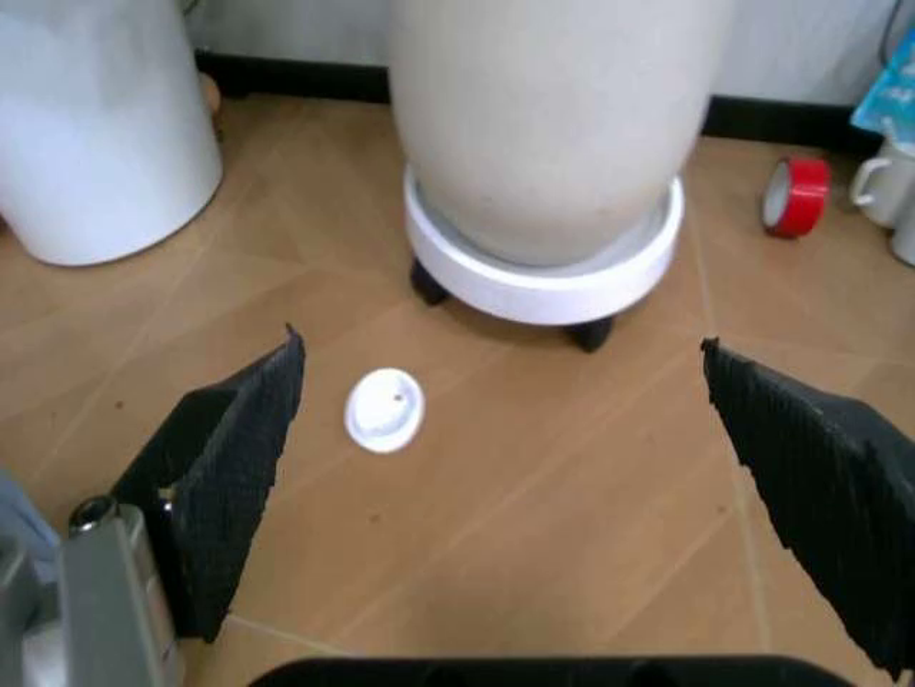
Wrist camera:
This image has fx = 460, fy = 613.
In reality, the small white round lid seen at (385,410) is 9.5 cm wide.
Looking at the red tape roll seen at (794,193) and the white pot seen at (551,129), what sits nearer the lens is the white pot.
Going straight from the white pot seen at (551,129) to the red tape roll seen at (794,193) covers 50.0 cm.
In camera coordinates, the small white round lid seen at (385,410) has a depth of 57.9 cm.
